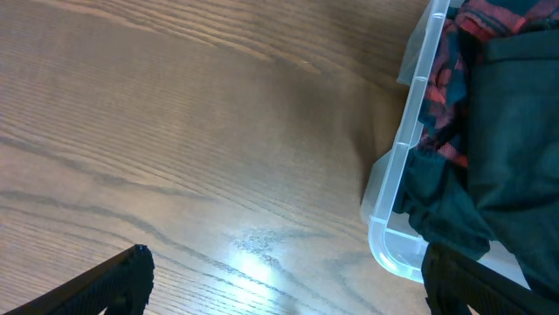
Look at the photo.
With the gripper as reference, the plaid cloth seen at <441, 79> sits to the right.
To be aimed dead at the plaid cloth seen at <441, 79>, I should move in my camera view up.
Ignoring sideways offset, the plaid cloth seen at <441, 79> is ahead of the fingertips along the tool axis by 15.6 centimetres.
